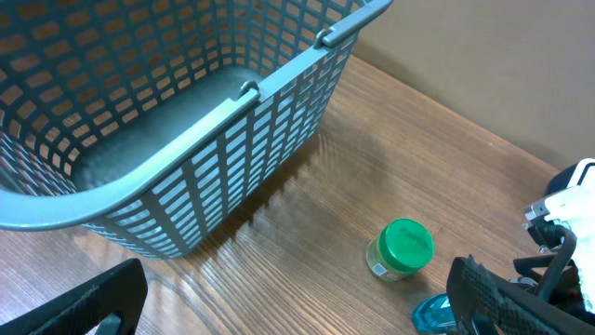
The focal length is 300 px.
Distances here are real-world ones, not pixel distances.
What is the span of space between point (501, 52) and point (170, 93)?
60.5 centimetres

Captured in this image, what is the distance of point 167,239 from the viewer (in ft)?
1.02

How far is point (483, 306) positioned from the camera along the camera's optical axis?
77 mm

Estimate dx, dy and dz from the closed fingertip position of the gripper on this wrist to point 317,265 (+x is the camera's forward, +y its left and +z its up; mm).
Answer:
(345, -29, -109)

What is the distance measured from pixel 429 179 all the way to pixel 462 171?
7.6cm

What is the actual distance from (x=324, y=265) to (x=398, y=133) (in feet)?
1.02

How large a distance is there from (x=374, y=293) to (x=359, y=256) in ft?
0.18

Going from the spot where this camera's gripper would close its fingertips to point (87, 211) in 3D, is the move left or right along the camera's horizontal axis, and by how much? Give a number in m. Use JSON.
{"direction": "left", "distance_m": 0.113}

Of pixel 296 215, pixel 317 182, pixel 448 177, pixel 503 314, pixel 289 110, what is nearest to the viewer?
pixel 503 314

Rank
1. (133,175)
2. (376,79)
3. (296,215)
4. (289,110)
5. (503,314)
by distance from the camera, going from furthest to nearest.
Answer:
(376,79) → (296,215) → (289,110) → (133,175) → (503,314)

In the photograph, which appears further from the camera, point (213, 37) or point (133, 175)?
point (213, 37)

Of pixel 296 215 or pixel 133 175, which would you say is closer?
pixel 133 175

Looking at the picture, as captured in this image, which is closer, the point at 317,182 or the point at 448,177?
the point at 317,182

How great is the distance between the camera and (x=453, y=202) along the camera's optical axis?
1.735 feet

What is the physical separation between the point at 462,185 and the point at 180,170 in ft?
1.67

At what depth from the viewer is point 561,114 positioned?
1.792 ft

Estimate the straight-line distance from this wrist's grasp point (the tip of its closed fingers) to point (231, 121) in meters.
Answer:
0.14

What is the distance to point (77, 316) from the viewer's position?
6.8cm

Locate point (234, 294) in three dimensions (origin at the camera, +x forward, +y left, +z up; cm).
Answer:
(40.5, 8.6, -17.0)

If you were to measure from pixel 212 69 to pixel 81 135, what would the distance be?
0.25 m

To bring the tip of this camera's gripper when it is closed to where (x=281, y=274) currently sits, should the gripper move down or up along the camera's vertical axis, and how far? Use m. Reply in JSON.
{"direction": "down", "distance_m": 0.117}

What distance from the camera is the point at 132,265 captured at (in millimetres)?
89

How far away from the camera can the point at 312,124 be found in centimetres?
46.7

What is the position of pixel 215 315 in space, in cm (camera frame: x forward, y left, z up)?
(38.8, 10.8, -19.1)

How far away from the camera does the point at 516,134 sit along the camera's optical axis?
2.024 ft

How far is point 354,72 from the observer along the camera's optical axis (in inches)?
27.18

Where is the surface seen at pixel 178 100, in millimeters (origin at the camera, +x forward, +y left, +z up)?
(544, 218, 121)
